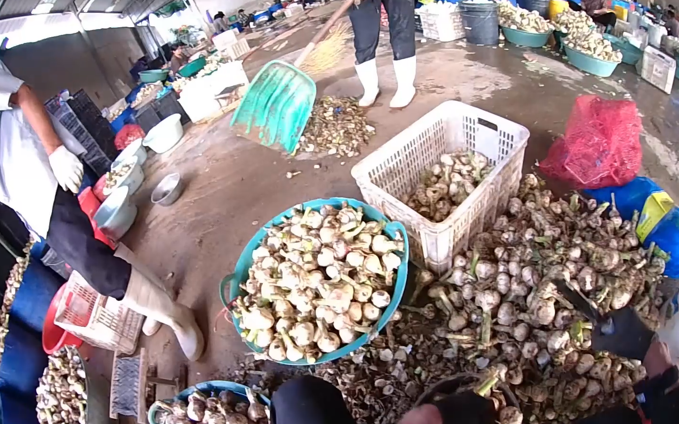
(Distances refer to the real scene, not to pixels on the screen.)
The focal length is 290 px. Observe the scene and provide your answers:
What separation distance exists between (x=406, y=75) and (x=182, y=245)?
61.20 inches

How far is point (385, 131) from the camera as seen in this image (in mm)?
1499

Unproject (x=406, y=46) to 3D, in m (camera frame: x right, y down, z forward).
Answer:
(0.363, -0.926, 1.410)

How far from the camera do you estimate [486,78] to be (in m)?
1.660

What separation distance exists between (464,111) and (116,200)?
2.049m

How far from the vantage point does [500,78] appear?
1620mm

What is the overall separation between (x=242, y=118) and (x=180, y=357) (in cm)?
100.7

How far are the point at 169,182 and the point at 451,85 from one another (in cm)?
190.6

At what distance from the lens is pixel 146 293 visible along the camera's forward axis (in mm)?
782

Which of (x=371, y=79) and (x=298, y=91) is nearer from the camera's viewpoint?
(x=298, y=91)

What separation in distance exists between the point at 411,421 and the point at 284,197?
118.9 centimetres

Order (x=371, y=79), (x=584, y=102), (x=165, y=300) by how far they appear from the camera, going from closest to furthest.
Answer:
(x=584, y=102)
(x=165, y=300)
(x=371, y=79)

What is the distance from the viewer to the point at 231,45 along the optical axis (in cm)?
417.3

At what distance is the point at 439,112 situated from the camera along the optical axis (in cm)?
101.7

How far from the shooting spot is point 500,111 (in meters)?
1.391

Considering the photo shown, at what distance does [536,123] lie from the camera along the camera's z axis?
4.104ft

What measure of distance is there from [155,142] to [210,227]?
5.254 feet

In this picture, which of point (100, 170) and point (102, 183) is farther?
point (100, 170)

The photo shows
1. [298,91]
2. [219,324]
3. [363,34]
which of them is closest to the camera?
[219,324]

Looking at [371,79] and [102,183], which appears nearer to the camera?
[371,79]

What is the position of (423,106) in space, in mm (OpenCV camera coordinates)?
(489, -629, 1602)

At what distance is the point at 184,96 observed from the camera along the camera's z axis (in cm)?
268.4

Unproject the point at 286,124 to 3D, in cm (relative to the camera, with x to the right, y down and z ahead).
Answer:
(-24.8, -41.3, 132.9)
